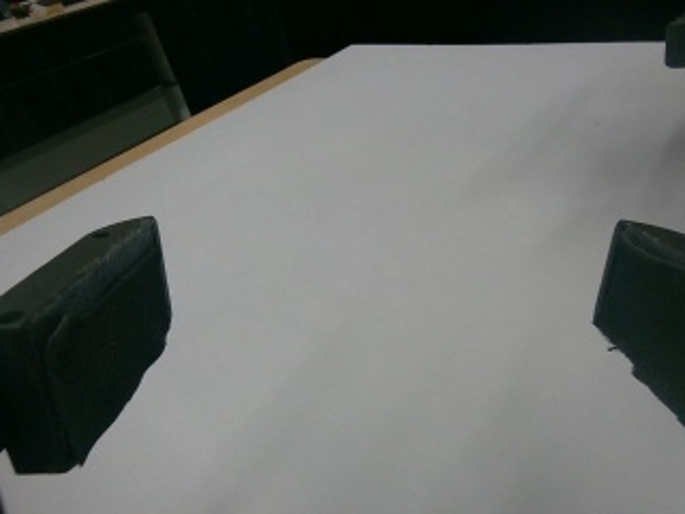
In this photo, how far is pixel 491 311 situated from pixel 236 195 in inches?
8.92

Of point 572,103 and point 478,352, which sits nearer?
point 478,352

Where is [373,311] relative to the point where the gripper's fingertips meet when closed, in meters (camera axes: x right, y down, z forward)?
(0.005, 0.026, 0.128)

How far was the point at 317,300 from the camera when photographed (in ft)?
0.836

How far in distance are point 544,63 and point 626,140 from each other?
7.37 inches

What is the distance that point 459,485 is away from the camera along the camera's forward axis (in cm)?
16.3

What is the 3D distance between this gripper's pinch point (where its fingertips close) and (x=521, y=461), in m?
0.105

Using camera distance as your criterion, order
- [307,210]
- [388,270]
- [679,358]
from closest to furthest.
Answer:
1. [679,358]
2. [388,270]
3. [307,210]

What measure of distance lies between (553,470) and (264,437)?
0.111 metres

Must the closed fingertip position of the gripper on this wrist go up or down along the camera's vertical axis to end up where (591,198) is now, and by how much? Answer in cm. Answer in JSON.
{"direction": "up", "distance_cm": 3.8}

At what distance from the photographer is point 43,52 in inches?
66.64

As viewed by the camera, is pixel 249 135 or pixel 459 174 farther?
pixel 249 135

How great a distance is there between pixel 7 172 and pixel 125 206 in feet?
4.824

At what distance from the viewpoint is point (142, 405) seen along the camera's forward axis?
8.62 inches

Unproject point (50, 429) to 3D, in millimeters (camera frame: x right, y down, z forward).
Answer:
(-40, 24, 63)

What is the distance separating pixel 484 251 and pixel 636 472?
5.20 inches

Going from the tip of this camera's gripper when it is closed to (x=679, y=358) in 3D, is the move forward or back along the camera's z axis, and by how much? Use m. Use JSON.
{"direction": "back", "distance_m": 0.037}

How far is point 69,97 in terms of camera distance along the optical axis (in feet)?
5.983

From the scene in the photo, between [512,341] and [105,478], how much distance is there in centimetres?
18.3

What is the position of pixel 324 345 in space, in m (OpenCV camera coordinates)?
(-0.009, 0.043, 0.227)

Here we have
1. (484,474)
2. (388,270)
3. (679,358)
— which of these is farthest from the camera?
(388,270)

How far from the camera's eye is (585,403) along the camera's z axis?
0.585 feet

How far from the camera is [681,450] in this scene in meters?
0.158

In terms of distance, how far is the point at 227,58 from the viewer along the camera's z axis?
7.812 feet

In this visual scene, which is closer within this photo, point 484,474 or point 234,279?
point 484,474

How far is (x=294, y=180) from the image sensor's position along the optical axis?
0.372m

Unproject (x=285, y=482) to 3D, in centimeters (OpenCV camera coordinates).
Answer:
(-2.2, 8.6, 17.6)
